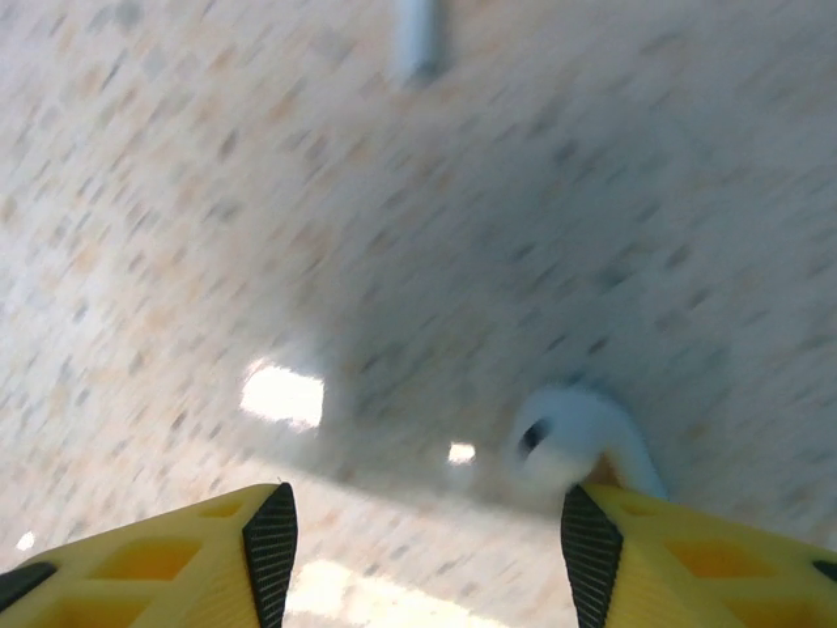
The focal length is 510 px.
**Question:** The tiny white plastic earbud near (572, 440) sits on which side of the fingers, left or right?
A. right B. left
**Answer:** A. right

